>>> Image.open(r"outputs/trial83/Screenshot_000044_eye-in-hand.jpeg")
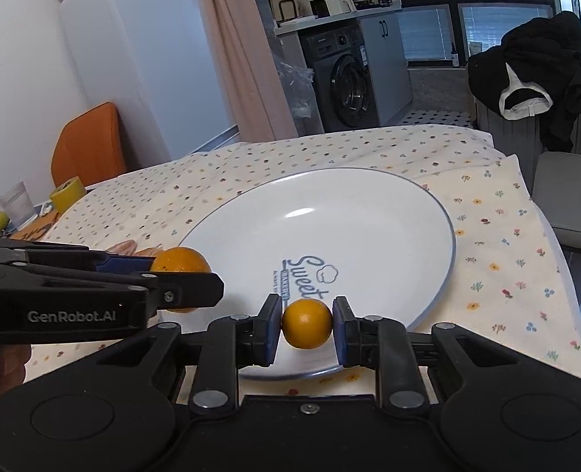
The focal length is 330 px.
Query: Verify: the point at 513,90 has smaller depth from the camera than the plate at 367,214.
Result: nope
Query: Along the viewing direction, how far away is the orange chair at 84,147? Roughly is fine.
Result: The camera is 1.14 m from the orange chair at 84,147.
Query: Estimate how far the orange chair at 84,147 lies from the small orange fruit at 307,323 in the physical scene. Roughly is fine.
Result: Close to 1.38 m.
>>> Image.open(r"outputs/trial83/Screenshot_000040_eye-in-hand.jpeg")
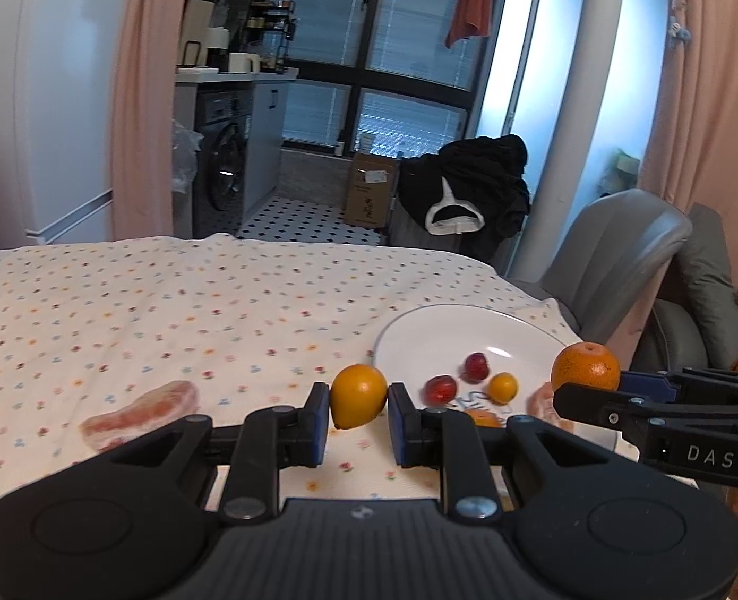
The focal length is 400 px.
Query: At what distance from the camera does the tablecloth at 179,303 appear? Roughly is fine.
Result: Approximately 0.34 m.
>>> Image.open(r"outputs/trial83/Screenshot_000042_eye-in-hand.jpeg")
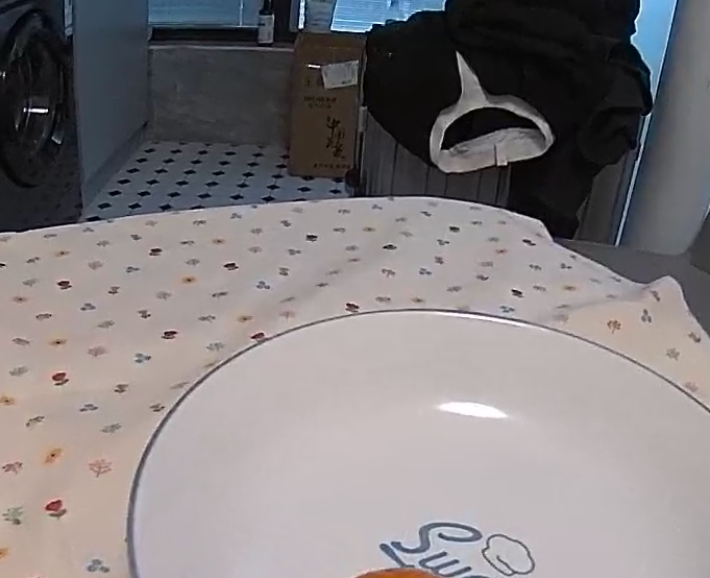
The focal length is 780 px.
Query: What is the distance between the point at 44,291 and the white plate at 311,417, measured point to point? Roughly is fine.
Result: Approximately 0.19 m.
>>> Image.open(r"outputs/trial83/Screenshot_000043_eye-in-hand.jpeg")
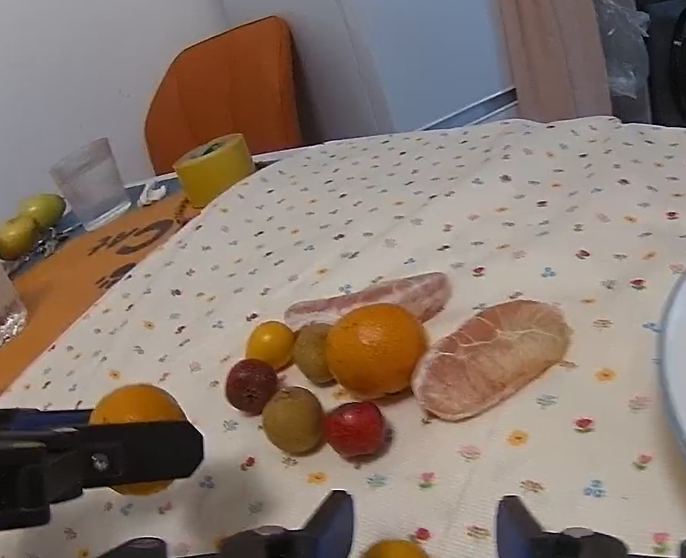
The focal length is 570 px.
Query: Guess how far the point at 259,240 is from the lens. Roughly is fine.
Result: That's 0.46 m.
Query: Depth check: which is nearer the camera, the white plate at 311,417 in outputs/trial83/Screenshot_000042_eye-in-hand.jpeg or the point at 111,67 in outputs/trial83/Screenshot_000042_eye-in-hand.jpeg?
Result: Should be the white plate at 311,417 in outputs/trial83/Screenshot_000042_eye-in-hand.jpeg.
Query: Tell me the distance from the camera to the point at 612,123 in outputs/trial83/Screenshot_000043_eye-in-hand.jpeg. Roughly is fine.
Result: Maybe 0.44 m.
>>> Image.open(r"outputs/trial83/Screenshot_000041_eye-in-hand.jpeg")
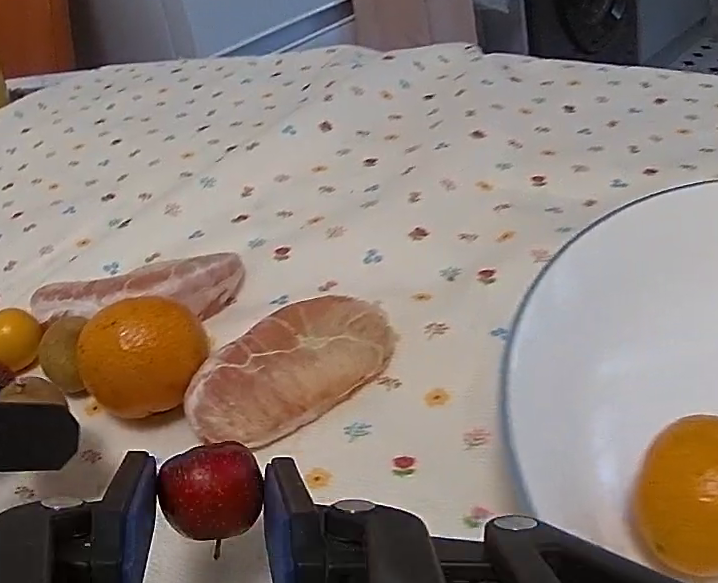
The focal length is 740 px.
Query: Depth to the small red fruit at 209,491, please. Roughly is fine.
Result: Depth: 0.12 m.
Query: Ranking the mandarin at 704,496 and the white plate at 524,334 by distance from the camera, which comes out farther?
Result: Farther: the white plate
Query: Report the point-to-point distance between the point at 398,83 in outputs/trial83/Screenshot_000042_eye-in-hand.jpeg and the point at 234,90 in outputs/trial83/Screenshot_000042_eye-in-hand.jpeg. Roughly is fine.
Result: They're about 1.70 m apart.
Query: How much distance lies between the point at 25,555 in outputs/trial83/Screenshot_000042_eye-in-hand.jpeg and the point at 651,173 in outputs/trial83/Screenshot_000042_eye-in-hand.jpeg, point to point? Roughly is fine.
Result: Estimated: 1.22 m.
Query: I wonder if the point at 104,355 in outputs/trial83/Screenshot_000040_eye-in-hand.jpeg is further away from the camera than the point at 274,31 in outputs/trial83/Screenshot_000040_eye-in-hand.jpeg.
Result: nope
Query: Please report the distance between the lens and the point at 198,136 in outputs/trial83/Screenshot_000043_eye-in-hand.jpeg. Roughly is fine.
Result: Maybe 1.30 m.
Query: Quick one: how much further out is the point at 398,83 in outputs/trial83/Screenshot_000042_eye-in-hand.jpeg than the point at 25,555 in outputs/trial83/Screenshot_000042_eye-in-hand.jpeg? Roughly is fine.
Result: It's 0.91 m farther away.
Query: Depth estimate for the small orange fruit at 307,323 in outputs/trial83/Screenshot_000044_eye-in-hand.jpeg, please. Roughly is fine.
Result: It's about 0.12 m away.
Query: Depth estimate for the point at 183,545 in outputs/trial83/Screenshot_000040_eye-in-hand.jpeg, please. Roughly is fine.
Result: It's roughly 0.05 m from the lens.
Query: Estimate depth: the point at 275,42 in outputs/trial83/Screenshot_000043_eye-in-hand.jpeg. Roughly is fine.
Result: Roughly 1.10 m from the viewpoint.
